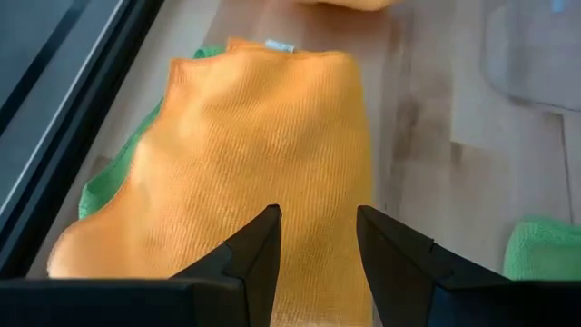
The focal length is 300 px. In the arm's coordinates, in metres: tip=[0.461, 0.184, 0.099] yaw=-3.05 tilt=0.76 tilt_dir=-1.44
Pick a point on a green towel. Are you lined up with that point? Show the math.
Green towel: pixel (100, 190)
Where the gripper would land, going straight down: (316, 236)
Offset right in the image ≈ -0.146 m
Offset up in the image ≈ 0.039 m
Image right, in the arm's axes = (cos(yaw), sin(yaw)) = (cos(-3.05), sin(-3.05)) = (-0.996, -0.091)
Image up, in the arm's axes = (-sin(yaw), cos(yaw)) = (0.091, -0.996)
Move = offset right · image right + offset up · image up = -0.146 · (-0.996, -0.091) + 0.039 · (0.091, -0.996) = (0.149, -0.026) m
New position = tip + move = (0.461, 0.184) + (0.149, -0.026) = (0.610, 0.158) m
Distance to move = √(0.149² + (-0.026)²) = 0.151 m
Lined up (within 0.02 m)? 0.151 ≥ 0.02, so no
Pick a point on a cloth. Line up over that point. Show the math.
Cloth: pixel (255, 141)
Where the gripper would land, going straight down: (316, 236)
Offset right in the image ≈ -0.032 m
Offset up in the image ≈ 0.049 m
Image right, in the arm's axes = (cos(yaw), sin(yaw)) = (cos(-3.05), sin(-3.05)) = (-0.996, -0.091)
Image up, in the arm's axes = (-sin(yaw), cos(yaw)) = (0.091, -0.996)
Move = offset right · image right + offset up · image up = -0.032 · (-0.996, -0.091) + 0.049 · (0.091, -0.996) = (0.036, -0.046) m
New position = tip + move = (0.461, 0.184) + (0.036, -0.046) = (0.497, 0.138) m
Distance to move = √(0.036² + (-0.046)²) = 0.058 m
Lined up before the move (within 0.02 m)? 0.058 ≥ 0.02, so no
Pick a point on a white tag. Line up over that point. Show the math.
White tag: pixel (275, 44)
Where the gripper would land, going straight down: (316, 236)
Offset right in the image ≈ -0.024 m
Offset up in the image ≈ 0.131 m
Image right, in the arm's axes = (cos(yaw), sin(yaw)) = (cos(-3.05), sin(-3.05)) = (-0.996, -0.091)
Image up, in the arm's axes = (-sin(yaw), cos(yaw)) = (0.091, -0.996)
Move = offset right · image right + offset up · image up = -0.024 · (-0.996, -0.091) + 0.131 · (0.091, -0.996) = (0.036, -0.128) m
New position = tip + move = (0.461, 0.184) + (0.036, -0.128) = (0.497, 0.056) m
Distance to move = √(0.036² + (-0.128)²) = 0.133 m
Lined up before the move (within 0.02 m)? 0.133 ≥ 0.02, so no
